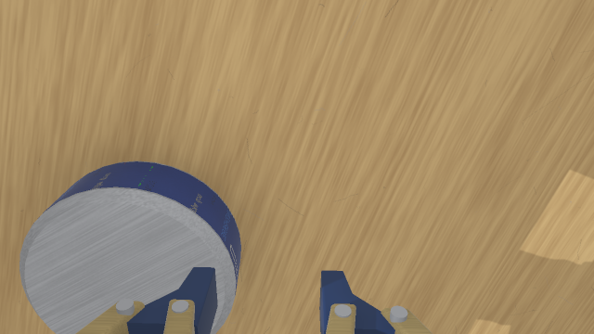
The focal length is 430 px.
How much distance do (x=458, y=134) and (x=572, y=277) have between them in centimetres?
10.6

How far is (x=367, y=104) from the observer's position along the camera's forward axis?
0.18 m

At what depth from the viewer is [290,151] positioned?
7.33 inches

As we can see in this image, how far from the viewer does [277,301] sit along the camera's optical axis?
217 millimetres

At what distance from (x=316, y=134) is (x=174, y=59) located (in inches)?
2.57

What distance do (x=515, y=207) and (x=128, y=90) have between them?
18.1 centimetres

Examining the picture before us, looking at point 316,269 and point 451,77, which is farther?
point 316,269

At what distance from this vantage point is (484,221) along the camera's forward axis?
20.3 centimetres

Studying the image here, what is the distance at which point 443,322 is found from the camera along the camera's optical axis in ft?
0.74

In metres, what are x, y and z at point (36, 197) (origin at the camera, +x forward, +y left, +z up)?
(0.190, 0.116, -0.013)

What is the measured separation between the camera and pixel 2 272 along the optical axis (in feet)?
0.67

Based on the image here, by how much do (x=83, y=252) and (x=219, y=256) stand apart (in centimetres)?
5.1

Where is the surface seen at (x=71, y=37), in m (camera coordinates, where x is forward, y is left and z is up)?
(0.165, 0.087, 0.050)

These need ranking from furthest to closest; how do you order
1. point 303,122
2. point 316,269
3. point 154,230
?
point 316,269, point 303,122, point 154,230

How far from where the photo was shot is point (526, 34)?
171mm

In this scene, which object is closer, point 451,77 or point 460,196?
point 451,77

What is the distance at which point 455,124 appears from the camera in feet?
0.60
